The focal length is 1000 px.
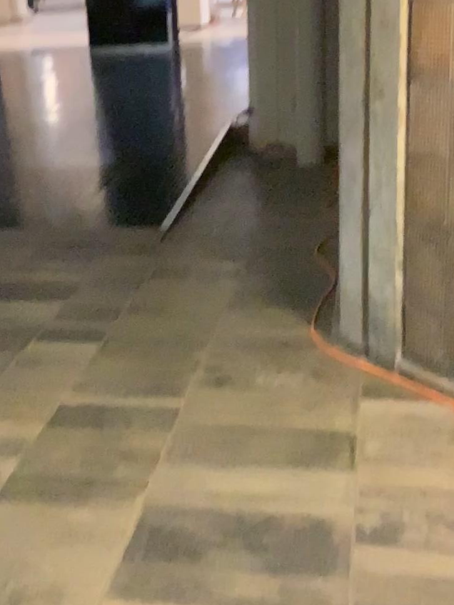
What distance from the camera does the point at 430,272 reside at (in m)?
3.50

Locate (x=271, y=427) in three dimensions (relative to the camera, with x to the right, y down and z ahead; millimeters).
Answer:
(144, 416, 3370)

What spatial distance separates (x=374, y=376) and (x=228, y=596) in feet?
4.35

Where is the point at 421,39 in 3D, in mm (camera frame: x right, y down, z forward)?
(629, -858, 3289)

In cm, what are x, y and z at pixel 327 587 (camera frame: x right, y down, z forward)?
(25, 71, 254)

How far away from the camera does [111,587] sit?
252 cm

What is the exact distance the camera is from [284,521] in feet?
9.29

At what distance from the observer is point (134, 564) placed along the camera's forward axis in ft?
8.60

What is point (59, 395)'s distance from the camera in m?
3.58

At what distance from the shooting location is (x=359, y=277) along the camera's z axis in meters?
3.79

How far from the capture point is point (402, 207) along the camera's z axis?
136 inches

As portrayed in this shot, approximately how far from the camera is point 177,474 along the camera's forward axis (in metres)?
3.07

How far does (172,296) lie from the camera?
4.71m
